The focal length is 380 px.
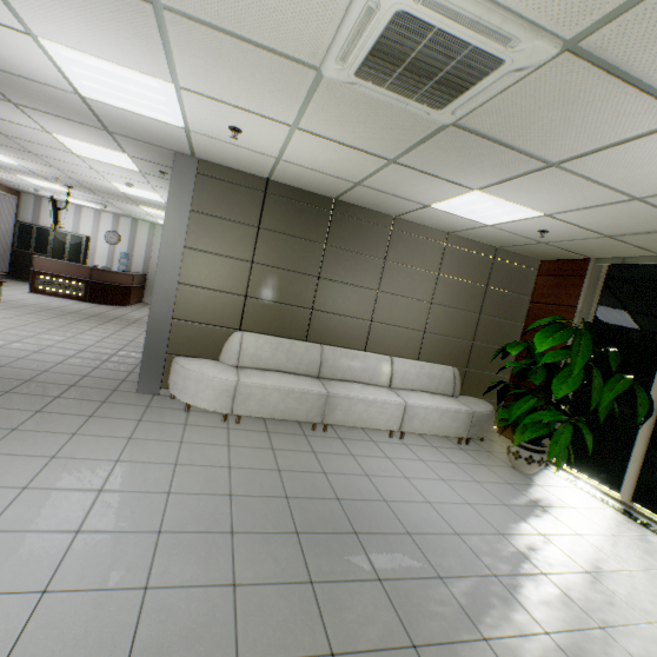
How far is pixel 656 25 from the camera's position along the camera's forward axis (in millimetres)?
1630

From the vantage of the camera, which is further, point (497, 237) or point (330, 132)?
point (497, 237)

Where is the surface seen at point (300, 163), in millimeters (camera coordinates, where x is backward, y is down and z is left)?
(-4400, -1903, 315)

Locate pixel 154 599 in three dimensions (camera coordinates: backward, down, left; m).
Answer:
(-2.10, 1.53, 0.97)

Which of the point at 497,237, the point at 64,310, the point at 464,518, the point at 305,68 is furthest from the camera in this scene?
the point at 64,310

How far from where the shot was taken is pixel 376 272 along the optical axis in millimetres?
6000

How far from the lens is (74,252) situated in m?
14.8

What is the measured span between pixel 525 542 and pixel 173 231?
212 inches

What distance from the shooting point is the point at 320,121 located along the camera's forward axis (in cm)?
325

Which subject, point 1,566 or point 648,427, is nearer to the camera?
point 1,566

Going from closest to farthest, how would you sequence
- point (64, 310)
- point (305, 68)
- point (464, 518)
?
1. point (305, 68)
2. point (464, 518)
3. point (64, 310)

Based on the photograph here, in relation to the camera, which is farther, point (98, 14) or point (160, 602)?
point (98, 14)

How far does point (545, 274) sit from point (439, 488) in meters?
4.51

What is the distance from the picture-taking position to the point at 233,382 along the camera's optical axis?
4779 mm

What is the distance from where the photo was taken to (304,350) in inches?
224

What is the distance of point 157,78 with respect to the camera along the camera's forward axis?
10.3 ft

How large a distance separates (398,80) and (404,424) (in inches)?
172

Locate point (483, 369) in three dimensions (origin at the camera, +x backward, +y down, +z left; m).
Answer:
(-6.81, 0.75, -2.83)

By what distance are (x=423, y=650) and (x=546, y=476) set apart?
4.10 m

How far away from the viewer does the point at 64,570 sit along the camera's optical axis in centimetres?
218

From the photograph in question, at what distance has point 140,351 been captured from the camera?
7653 millimetres

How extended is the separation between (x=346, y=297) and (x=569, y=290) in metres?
3.69

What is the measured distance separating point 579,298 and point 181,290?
19.8 feet
